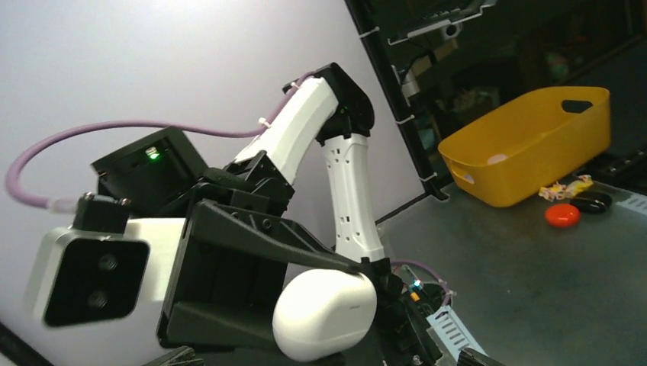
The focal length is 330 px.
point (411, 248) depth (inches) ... 27.6
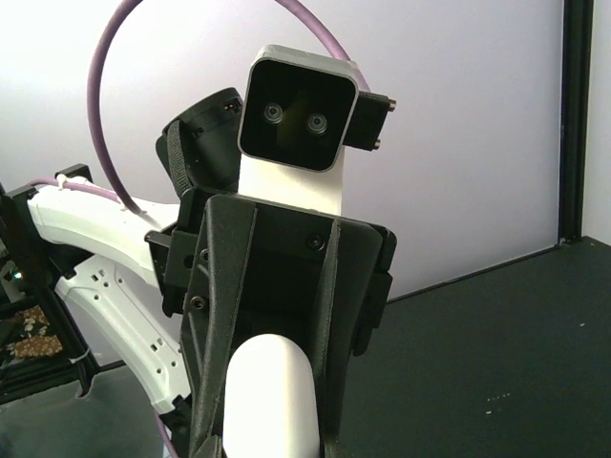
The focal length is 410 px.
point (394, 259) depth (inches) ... 33.1
